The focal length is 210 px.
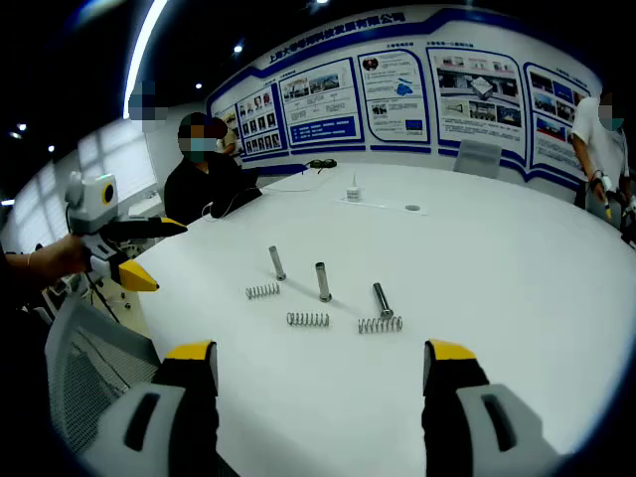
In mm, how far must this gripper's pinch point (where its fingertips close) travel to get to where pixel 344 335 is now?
111

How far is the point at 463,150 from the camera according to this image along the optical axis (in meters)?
1.330

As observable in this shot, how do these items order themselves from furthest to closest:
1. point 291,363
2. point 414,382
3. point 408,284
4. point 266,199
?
1. point 266,199
2. point 408,284
3. point 291,363
4. point 414,382

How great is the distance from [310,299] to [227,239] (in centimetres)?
32.4

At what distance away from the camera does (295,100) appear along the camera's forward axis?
2333mm

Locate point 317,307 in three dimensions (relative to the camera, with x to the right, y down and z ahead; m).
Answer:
(-0.006, 0.083, 0.271)

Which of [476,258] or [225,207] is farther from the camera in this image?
[225,207]

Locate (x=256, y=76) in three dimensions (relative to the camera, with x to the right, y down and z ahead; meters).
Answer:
(-1.034, -2.701, 2.389)

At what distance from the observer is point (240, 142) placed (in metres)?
3.420

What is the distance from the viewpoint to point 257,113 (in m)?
2.811

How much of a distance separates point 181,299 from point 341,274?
294mm

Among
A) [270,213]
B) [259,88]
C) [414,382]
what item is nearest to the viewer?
[414,382]

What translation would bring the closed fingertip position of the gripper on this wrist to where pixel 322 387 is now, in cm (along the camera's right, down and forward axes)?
(-0.3, 7.8, 4.7)

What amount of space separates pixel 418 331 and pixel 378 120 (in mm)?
2320

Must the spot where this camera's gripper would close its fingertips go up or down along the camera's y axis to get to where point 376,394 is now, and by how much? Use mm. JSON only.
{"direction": "down", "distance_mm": 79}

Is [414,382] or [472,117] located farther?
[472,117]

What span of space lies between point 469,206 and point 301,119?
2.646 m

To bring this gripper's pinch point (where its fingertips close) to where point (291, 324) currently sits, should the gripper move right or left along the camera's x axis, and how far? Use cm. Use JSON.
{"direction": "left", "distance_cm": 4.2}

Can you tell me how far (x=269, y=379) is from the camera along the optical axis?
18.4 centimetres

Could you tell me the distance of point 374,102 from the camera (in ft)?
6.006

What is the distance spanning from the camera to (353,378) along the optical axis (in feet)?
0.580

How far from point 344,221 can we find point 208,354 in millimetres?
434

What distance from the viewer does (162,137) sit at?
9.962 ft

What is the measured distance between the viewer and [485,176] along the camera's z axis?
1.213 metres

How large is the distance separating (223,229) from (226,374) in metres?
0.469

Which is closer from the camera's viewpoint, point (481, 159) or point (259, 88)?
point (481, 159)

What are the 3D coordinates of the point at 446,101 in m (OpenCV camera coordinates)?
(1.196, -1.380, 1.379)
